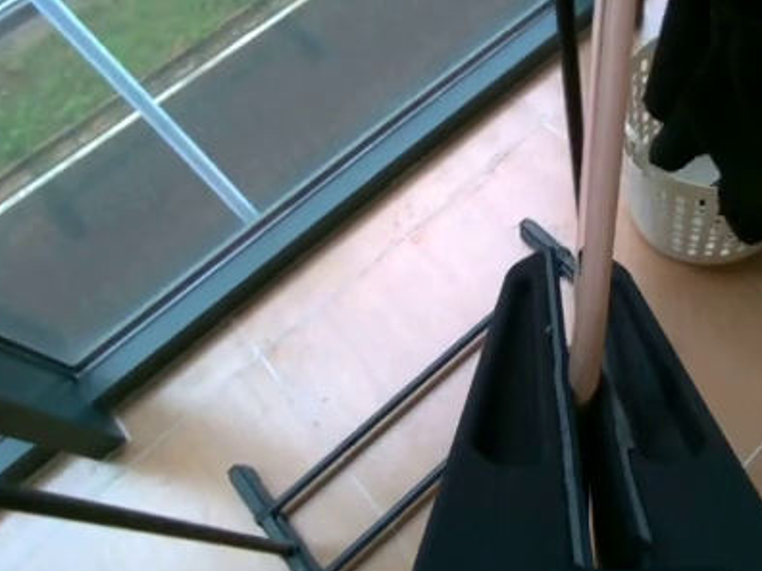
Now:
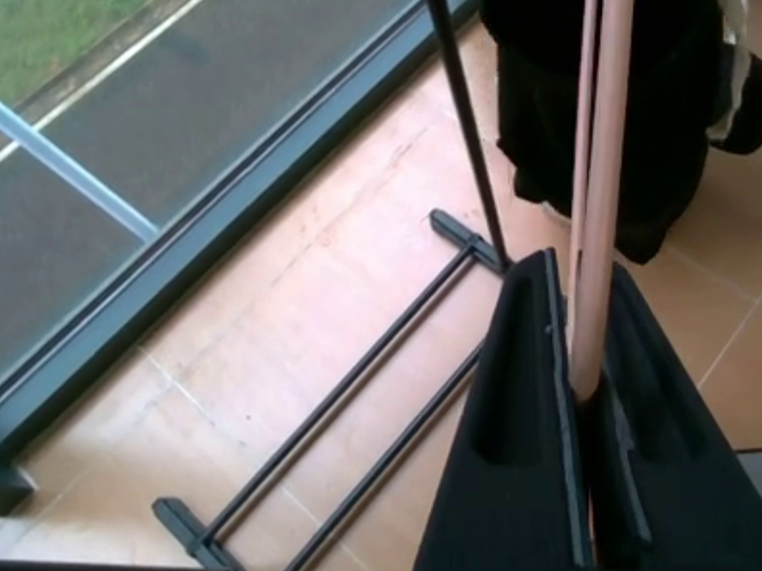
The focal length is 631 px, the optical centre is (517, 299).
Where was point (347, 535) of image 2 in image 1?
[405, 528]
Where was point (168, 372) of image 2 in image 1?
[256, 346]
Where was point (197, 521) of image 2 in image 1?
[267, 493]
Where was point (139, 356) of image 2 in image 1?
[231, 328]
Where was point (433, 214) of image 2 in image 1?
[524, 223]
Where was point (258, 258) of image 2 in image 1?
[351, 247]
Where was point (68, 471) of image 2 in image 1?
[158, 427]
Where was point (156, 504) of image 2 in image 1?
[232, 470]
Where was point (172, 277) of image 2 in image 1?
[270, 257]
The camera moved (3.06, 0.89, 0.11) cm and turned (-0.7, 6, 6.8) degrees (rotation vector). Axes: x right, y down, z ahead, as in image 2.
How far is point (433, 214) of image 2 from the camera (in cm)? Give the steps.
In image 1: (524, 223)
Lens distortion: small
Without the rotation = (524, 223) rotated by (0.7, -6, -6.8) degrees = (448, 218)
Disparity in x = 448 - 433 = 15 px
Pixels from centre = 448 - 517 = -69 px
Depth = (focal length * move right - pixels from centre * move ahead) / disparity = (631 * 3.06 - (-69) * 0.11) / 15 = (1930.86 - (-7.59)) / 15 = 1938.45 / 15 = 129.2 cm
